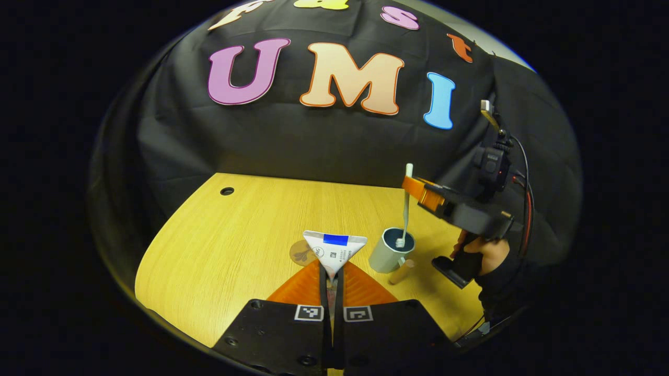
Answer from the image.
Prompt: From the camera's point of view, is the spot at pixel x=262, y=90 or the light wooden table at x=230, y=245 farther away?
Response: The spot at pixel x=262, y=90.

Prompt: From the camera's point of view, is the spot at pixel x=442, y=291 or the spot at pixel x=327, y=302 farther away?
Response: The spot at pixel x=442, y=291.

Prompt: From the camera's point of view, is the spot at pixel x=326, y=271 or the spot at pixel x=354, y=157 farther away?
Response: The spot at pixel x=354, y=157.

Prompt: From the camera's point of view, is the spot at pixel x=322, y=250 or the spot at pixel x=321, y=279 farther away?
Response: The spot at pixel x=322, y=250.

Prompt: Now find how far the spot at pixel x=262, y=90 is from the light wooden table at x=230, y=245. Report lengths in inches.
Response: 21.2in.

